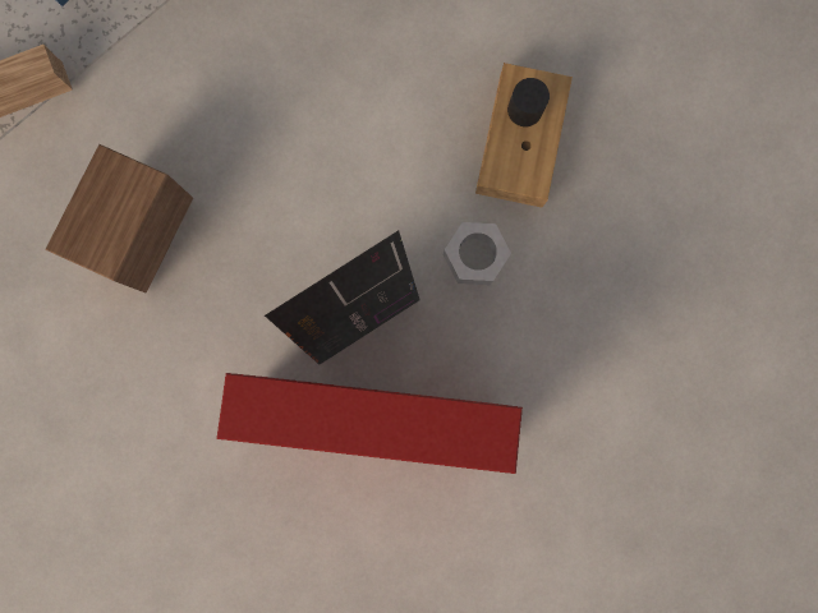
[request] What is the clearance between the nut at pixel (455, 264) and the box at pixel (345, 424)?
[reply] 0.07 metres
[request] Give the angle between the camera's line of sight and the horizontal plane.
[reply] 84°
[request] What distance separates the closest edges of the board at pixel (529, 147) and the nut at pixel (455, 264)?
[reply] 0.02 metres
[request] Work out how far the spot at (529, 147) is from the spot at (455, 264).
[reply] 0.08 metres
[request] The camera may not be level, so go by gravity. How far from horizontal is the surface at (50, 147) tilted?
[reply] 0°
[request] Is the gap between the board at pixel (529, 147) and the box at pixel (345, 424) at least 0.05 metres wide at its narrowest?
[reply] Yes
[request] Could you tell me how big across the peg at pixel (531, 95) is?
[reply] 0.02 metres
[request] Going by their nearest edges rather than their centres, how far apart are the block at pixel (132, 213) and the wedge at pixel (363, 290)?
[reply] 0.09 metres
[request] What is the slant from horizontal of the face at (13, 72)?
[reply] 0°
